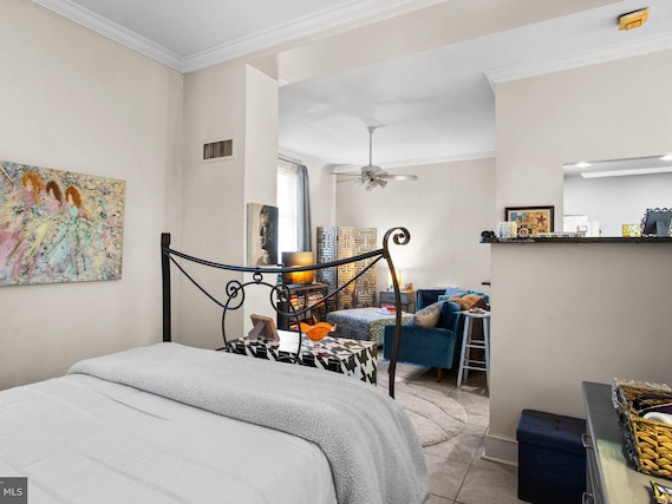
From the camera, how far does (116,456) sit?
1.17 metres

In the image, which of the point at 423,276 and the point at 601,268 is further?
the point at 423,276

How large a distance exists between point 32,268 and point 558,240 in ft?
10.2

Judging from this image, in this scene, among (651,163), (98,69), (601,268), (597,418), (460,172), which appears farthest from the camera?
(460,172)

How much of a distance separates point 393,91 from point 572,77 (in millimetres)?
1582

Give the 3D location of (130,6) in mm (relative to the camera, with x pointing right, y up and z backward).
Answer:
(-1348, 1610, -2713)

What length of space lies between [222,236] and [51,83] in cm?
149

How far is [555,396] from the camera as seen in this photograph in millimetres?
2417

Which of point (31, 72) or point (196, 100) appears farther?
point (196, 100)

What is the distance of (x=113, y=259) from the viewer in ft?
9.73

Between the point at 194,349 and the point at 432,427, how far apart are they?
76.9 inches

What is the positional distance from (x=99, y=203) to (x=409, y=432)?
249 centimetres

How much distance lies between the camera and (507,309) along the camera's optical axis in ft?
8.42

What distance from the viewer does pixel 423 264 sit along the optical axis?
292 inches

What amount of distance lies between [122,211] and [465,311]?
343cm

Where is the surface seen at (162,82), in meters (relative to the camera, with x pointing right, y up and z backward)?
(-1.41, 1.38, -3.36)

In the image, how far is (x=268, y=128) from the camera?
3.46 m

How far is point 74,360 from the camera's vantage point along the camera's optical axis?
9.14 ft

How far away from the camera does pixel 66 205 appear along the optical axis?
2.66m

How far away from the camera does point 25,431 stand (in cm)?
131

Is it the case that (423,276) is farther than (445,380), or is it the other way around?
(423,276)

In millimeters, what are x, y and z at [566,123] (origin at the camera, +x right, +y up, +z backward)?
(1937, 1084, -3597)

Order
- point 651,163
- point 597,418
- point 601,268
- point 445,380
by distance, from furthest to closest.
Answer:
point 445,380 > point 651,163 > point 601,268 > point 597,418
